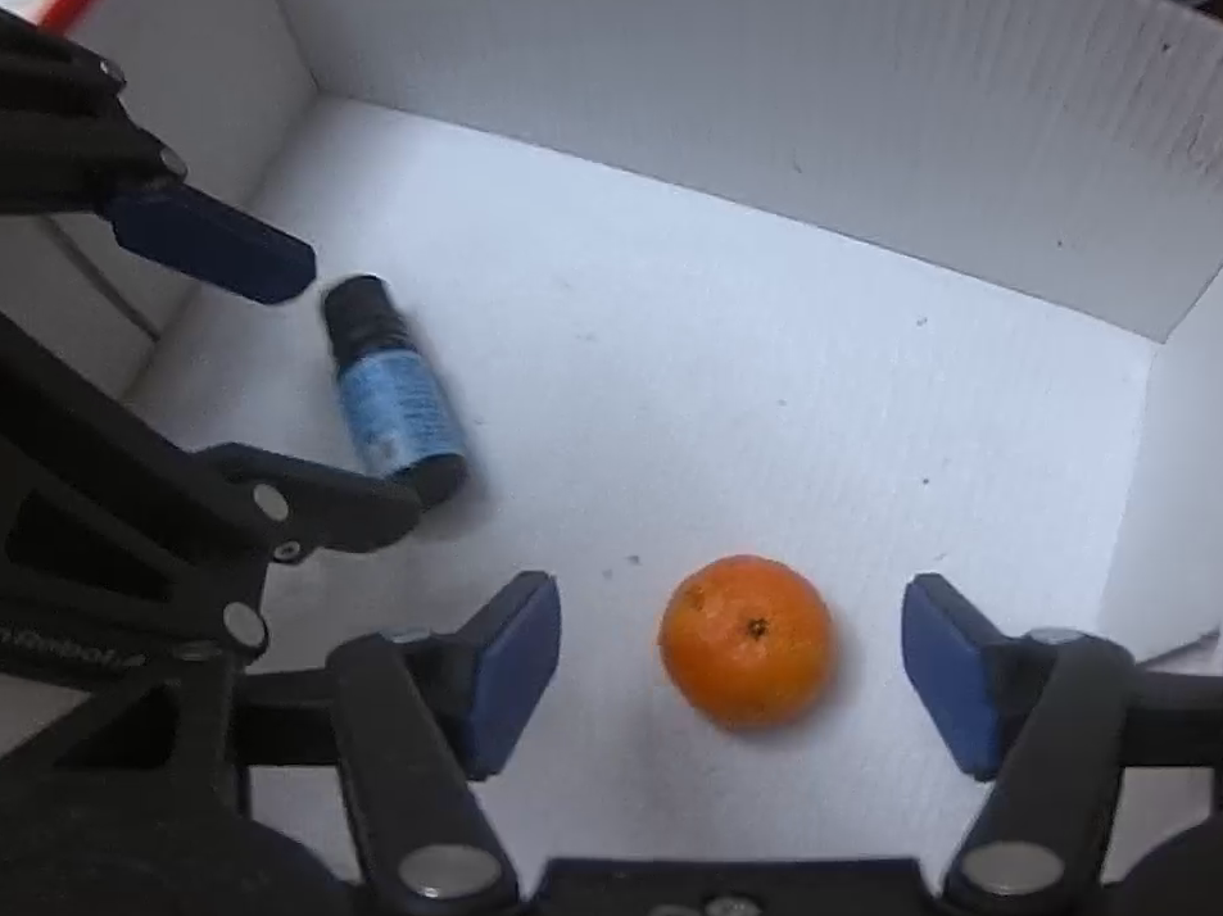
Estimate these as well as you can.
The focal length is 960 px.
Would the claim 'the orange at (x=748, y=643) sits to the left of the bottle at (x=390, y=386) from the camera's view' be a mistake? yes
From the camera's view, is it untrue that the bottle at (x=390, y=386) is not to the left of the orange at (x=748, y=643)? yes
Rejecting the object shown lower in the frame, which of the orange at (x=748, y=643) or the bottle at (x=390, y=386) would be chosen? the bottle
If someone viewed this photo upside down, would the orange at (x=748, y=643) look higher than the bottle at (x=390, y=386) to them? yes
